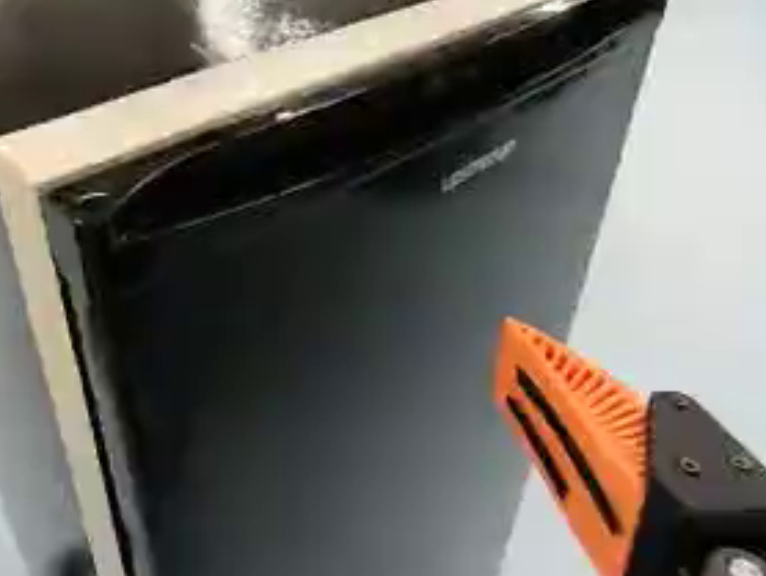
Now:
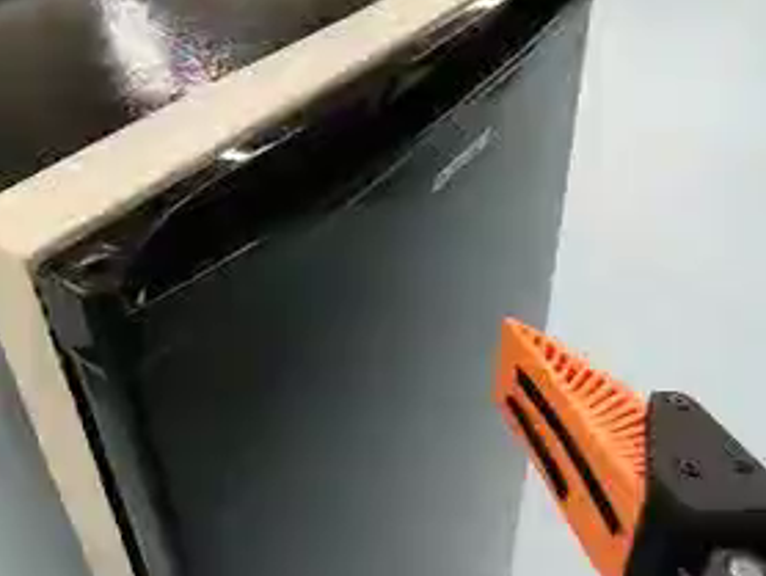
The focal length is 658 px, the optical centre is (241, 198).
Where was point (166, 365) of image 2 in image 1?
[144, 298]
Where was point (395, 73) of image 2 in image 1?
[417, 70]
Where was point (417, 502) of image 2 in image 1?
[393, 487]
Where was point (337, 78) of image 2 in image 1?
[359, 68]
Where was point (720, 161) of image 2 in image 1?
out of view
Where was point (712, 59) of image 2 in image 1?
out of view
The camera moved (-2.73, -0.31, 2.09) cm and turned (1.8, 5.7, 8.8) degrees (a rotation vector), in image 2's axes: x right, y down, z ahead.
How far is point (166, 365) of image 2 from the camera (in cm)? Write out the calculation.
Same point in image 1: (144, 298)
Lens distortion: small
Without the rotation = (144, 298) rotated by (-1.8, -5.7, -8.8) degrees = (94, 340)
Parallax in x = 94 − 166 = -72 px
Pixels from centre = 94 − 241 = -147 px
Depth = (focal length × move right − pixels from centre × move ahead) ÷ parallax = (658 × (-2.73) − (-147) × 2.09) ÷ (-72) = (-1796.34 − (-307.23)) ÷ (-72) = -1489.11 ÷ (-72) = 20.7 cm
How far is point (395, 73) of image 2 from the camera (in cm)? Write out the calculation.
Same point in image 1: (417, 70)
Lens distortion: small
Without the rotation = (417, 70) rotated by (-1.8, -5.7, -8.8) degrees = (329, 74)
Parallax in x = 329 − 395 = -66 px
Pixels from centre = 329 − 241 = 88 px
Depth = (focal length × move right − pixels from centre × move ahead) ÷ parallax = (658 × (-2.73) − 88 × 2.09) ÷ (-66) = (-1796.34 − 183.92) ÷ (-66) = -1980.26 ÷ (-66) = 30.0 cm
